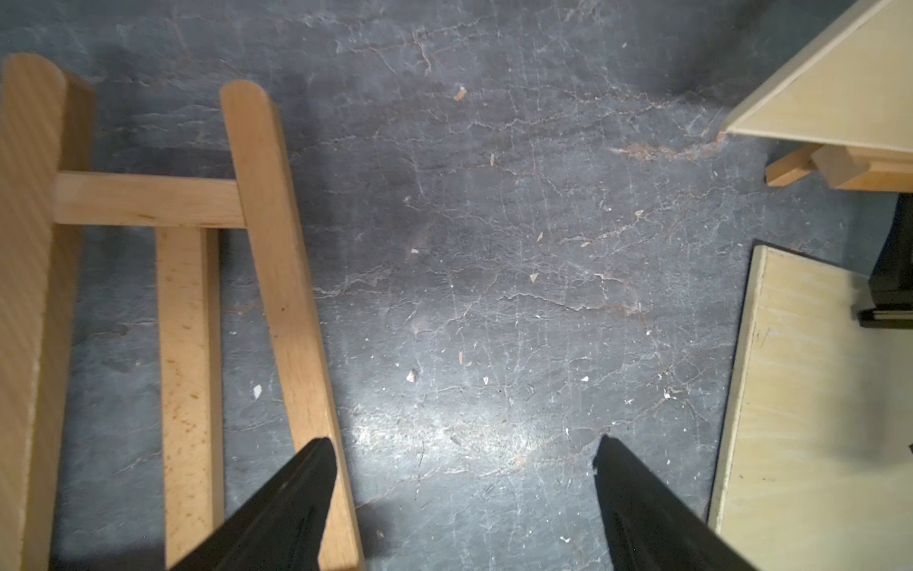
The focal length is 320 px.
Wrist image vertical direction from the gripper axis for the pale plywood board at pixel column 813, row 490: Down.
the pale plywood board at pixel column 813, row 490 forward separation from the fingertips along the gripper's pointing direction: 10 cm.
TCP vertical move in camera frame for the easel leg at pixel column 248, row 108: Up.
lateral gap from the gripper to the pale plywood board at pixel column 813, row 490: Right: 29 cm.
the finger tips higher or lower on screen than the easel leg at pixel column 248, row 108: Lower.
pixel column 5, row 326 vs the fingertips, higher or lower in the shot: Higher.
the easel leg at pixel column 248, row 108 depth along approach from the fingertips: 8 cm.
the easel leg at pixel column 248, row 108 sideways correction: Left: 9 cm.
